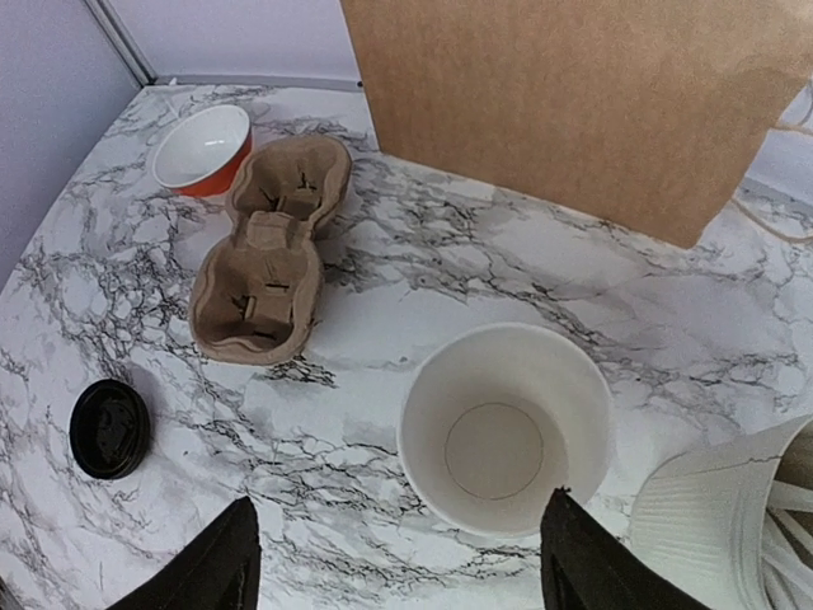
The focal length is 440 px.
Q: How far is the brown cup carrier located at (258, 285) in front of your fingers, counting only the direction they point? Reply in plain English.
A: Something like 270 mm.
Q: From the tips of the fingers, how far is it to the round black lid? Reply in plain English.
A: Around 365 mm, I'd say.
Q: Looking at the image, how far left or right of the fingertips is the brown cup carrier? Reply in plain English.
A: My estimate is 117 mm left.
